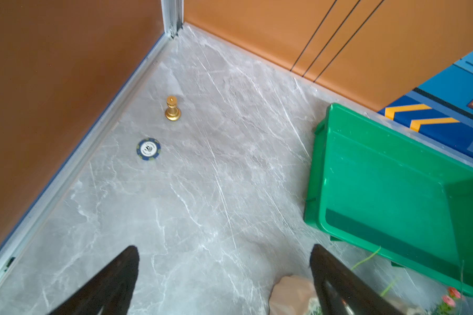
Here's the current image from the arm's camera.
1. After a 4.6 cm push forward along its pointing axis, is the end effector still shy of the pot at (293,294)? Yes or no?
yes
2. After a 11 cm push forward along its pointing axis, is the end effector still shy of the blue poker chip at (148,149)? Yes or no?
yes
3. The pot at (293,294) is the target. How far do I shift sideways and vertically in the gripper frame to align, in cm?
right: 9.0 cm, then down: 17.4 cm
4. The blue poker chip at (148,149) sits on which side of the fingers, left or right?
left
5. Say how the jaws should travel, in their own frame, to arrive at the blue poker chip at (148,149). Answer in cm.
left: 13.8 cm, then down: 4.6 cm, then forward: 22.3 cm
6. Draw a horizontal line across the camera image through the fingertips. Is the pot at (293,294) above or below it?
below
